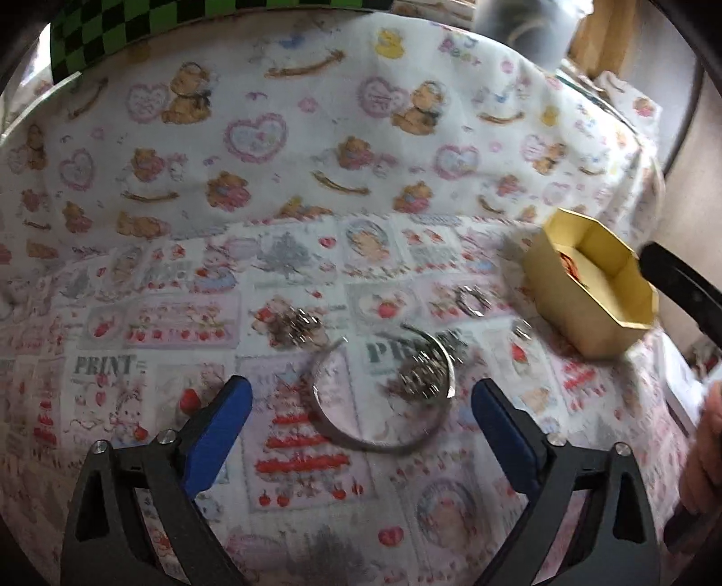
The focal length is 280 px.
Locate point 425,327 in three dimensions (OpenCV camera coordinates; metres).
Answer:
(0.036, 0.014, 0.147)

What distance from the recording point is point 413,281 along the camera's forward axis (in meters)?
0.164

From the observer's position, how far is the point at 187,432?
67 mm

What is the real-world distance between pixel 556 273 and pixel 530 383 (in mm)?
72

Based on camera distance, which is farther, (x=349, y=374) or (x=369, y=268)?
(x=369, y=268)

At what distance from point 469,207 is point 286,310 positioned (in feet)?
0.554

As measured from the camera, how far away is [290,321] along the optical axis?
13.8 cm

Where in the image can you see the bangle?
(384,397)

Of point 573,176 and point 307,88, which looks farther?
point 573,176

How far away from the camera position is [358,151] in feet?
0.501

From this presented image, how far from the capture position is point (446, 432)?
0.375 ft

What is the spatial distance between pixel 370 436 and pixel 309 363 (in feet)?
0.144

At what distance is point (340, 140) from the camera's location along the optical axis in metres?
0.145

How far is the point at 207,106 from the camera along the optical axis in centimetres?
10.4

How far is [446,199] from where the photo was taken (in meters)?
0.198

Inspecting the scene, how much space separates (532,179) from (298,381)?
0.238 metres

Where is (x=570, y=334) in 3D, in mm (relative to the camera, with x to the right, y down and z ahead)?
(144, 22, 147)

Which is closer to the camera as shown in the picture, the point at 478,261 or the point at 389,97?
the point at 389,97
